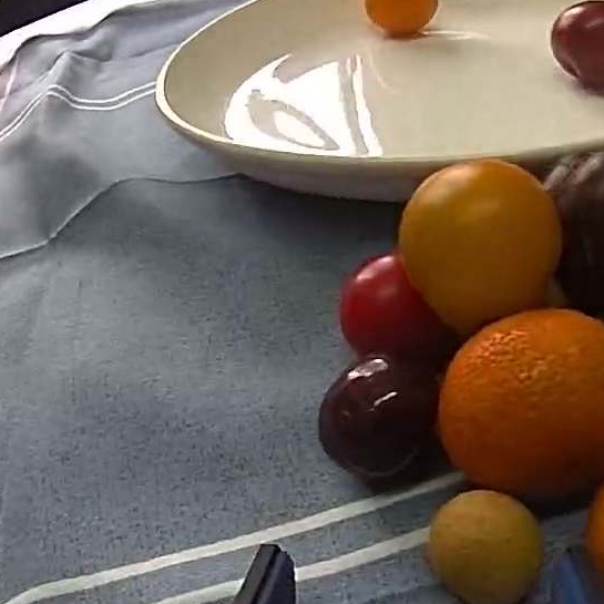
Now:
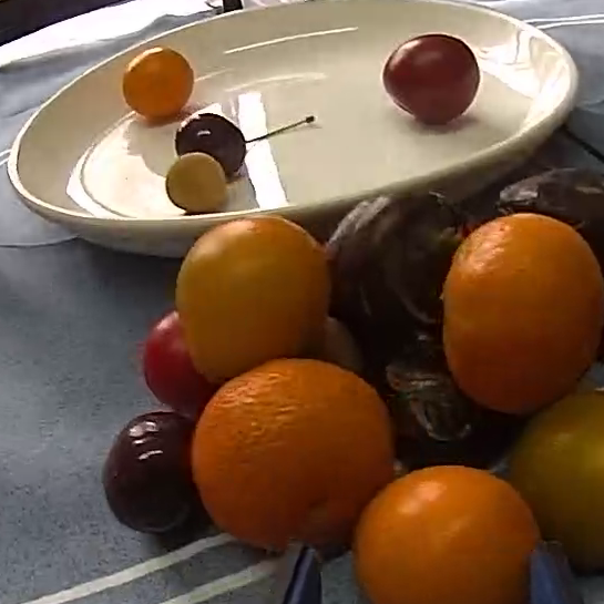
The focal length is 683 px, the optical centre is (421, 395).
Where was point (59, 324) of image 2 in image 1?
[220, 260]
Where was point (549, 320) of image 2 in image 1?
out of view
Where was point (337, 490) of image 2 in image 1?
[582, 437]
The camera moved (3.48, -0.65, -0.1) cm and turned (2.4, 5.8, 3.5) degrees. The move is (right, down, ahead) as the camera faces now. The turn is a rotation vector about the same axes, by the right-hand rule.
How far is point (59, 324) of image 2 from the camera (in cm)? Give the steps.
Same point in image 1: (220, 260)
Lens distortion: too large to triangulate
Estimated depth ≈ 21.3 cm
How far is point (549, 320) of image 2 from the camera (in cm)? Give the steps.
Same point in image 1: out of view, so can't triangulate
Estimated depth ≈ 13.5 cm
